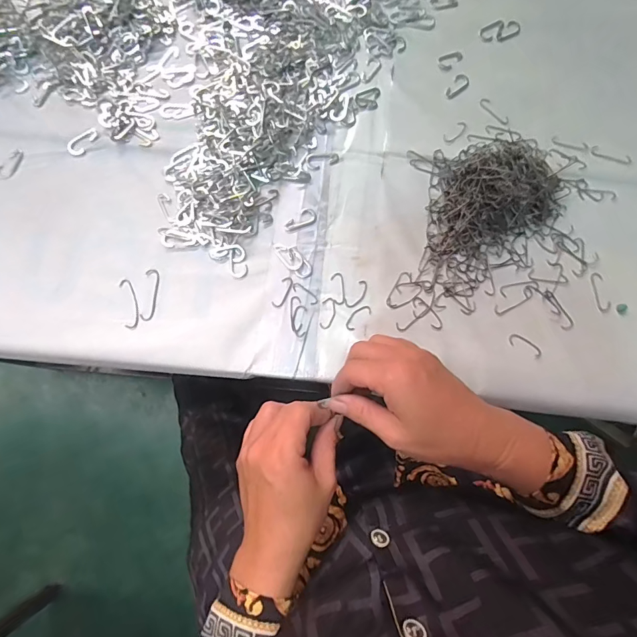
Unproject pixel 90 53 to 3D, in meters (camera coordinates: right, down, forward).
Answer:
(-0.263, -0.307, 0.457)

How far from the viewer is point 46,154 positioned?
43.4 cm

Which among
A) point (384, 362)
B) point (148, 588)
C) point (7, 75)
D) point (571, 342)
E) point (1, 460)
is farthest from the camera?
point (1, 460)

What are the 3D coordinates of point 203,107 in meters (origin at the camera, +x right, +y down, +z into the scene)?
(-0.129, -0.238, 0.446)

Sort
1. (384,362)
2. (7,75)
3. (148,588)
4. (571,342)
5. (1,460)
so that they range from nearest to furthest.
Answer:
(384,362) → (571,342) → (7,75) → (148,588) → (1,460)

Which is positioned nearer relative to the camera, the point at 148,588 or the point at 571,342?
the point at 571,342

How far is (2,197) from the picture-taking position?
0.423 m

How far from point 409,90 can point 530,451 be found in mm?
415

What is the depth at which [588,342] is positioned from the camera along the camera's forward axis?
16.04 inches

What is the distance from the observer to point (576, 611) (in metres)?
0.204

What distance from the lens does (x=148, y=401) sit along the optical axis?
44.67 inches

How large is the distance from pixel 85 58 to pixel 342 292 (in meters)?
0.403

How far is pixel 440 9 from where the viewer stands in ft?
1.628

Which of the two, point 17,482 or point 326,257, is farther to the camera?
point 17,482

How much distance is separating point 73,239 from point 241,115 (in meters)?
0.224

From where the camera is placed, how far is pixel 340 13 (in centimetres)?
48.1

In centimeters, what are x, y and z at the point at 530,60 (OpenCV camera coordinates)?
(26.3, -32.0, 49.0)

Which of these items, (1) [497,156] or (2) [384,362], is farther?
(1) [497,156]

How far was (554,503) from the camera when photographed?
258 mm

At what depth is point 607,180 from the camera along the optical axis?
0.445 m

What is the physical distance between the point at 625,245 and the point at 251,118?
1.412 feet

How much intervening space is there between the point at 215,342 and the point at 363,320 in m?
0.152

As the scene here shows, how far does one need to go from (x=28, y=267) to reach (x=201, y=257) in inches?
6.90
